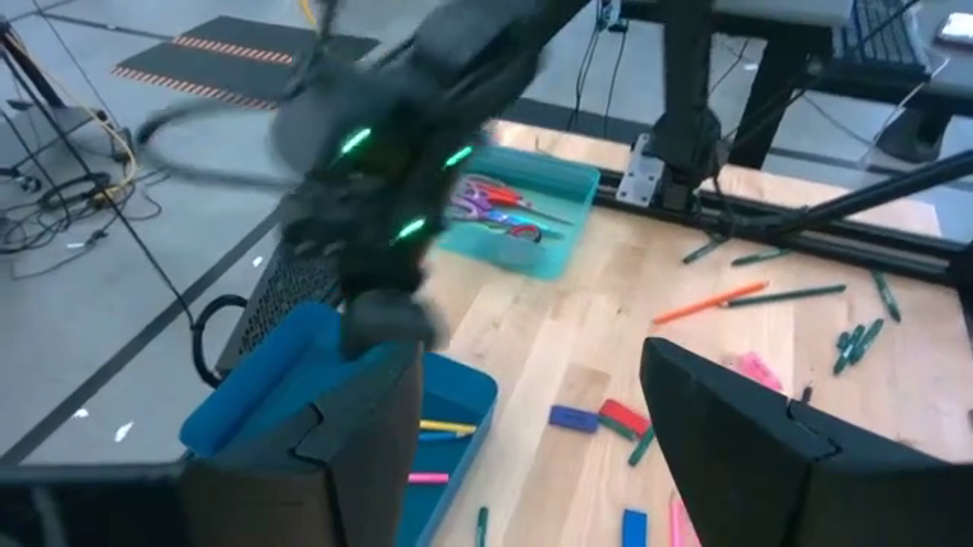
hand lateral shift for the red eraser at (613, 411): right: 11.9 cm
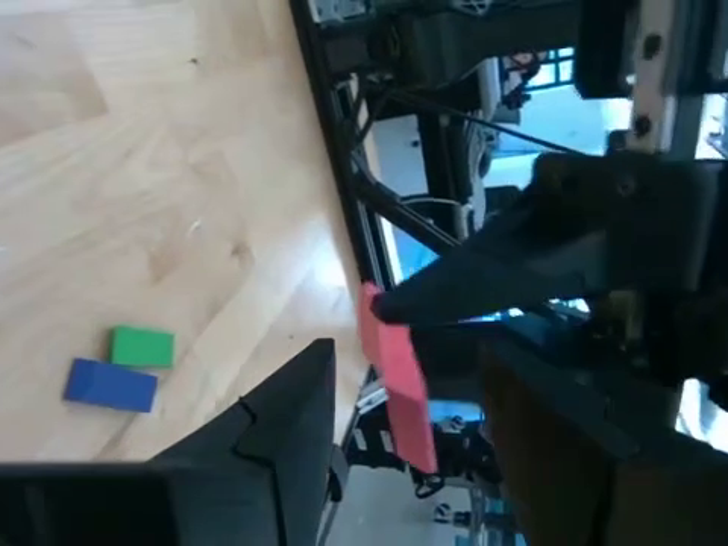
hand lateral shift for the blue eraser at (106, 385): left: 13.7 cm
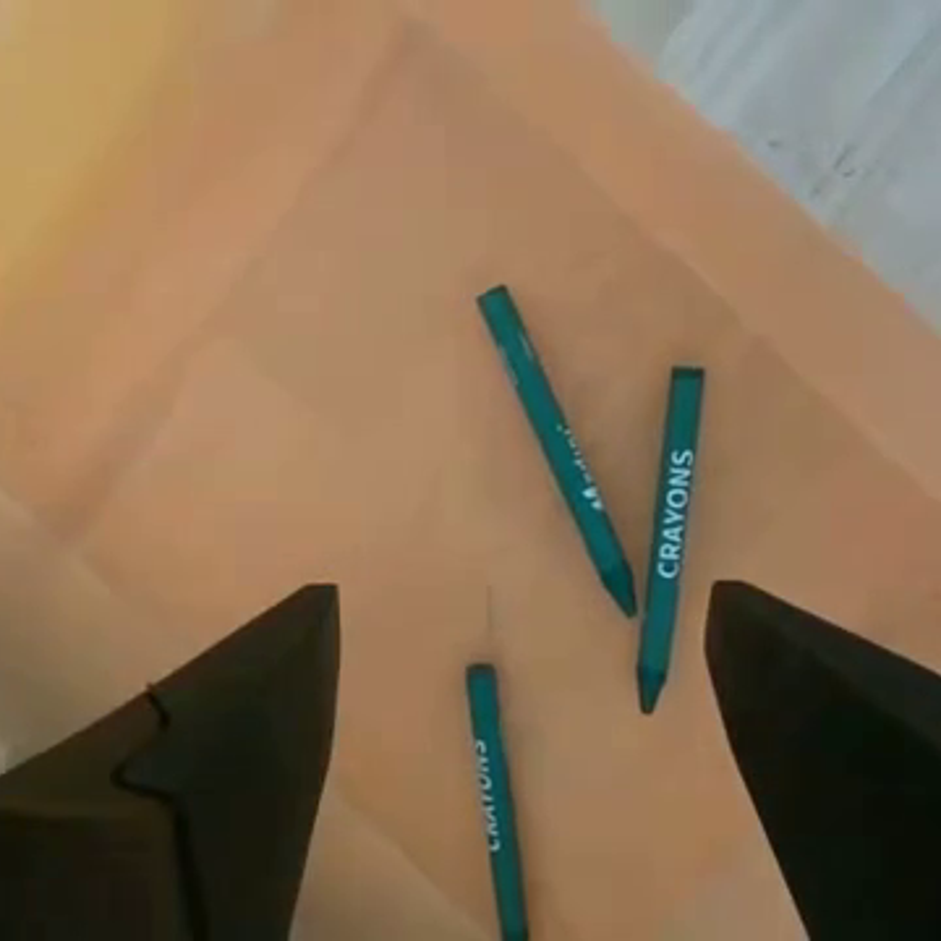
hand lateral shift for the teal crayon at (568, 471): right: 1.8 cm
